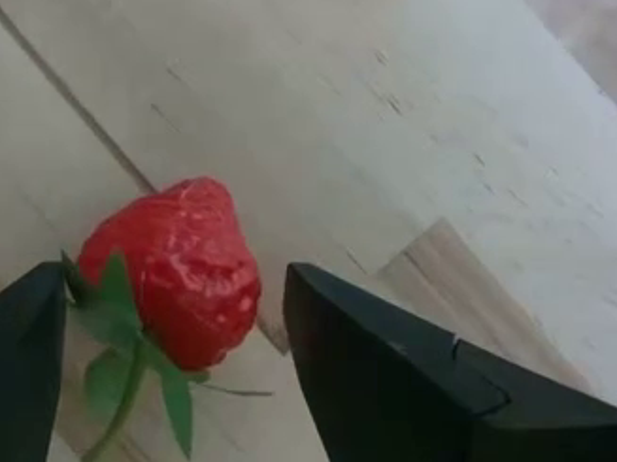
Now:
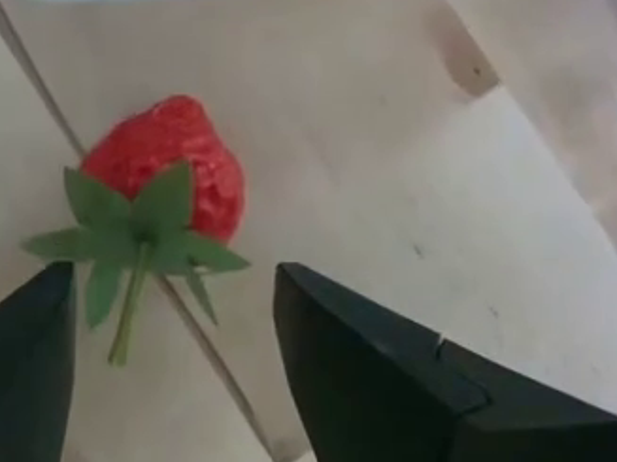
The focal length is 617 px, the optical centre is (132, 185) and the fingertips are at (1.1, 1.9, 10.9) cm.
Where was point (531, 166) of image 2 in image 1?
[495, 7]
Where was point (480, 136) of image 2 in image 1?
out of view
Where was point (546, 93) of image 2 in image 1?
out of view
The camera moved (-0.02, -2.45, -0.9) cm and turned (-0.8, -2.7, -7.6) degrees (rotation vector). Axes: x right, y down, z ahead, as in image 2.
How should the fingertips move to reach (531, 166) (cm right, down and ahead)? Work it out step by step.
Same point in image 1: (495, 7)
Lens distortion: small
Without the rotation = (495, 7) rotated by (0.8, 2.7, 7.6) degrees = (559, 45)
Disparity in y = 45 - 166 = -121 px
Pixels from centre = 45 - 185 = -140 px
Depth = (focal length * move down - pixels from centre * move ahead) / disparity = (617 * (-2.45) - (-140) * (-0.9)) / (-121) = (-1511.65 - 126) / (-121) = -1637.65 / (-121) = 13.5 cm
Right of the camera = (x - centre x) * depth / focal length = (531 - 132) * 13.5 / 617 = 8.7 cm
Down from the camera = (y - centre y) * depth / focal length = (166 - 185) * 13.5 / 617 = -0.4 cm
Offset = (right, down, depth) - fingertips = (8.7, -0.4, 13.5) - (1.1, 1.9, 10.9) = (7.6, -2.3, 2.6) cm
Between the fingers? no
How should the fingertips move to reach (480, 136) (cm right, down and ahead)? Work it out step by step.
Same point in image 1: out of view, so can't triangulate
Depth by eye: about 13.4 cm
Right of the camera = (x - centre x) * depth / focal length = (480 - 132) * 13.4 / 617 = 7.6 cm
Down from the camera = (y - centre y) * depth / focal length = (136 - 185) * 13.4 / 617 = -1.1 cm
Offset = (right, down, depth) - fingertips = (7.6, -1.1, 13.4) - (1.1, 1.9, 10.9) = (6.5, -3.0, 2.5) cm
Between the fingers? no
